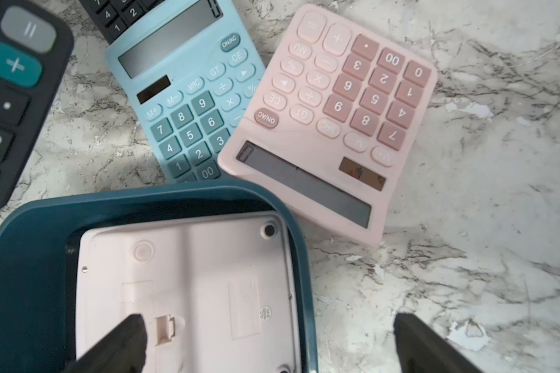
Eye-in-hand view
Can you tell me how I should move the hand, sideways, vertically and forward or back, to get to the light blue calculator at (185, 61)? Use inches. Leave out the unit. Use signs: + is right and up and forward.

[-2.6, +3.0, +6.8]

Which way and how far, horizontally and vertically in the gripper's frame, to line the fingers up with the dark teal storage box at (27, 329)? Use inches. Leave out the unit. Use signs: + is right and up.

[-7.8, -4.3]

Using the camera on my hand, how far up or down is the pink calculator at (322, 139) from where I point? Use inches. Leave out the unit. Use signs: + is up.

+1.2

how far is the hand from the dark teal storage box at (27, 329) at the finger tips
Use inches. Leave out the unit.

9.5

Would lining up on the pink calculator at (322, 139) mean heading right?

yes

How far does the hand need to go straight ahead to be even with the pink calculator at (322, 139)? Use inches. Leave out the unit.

4.6

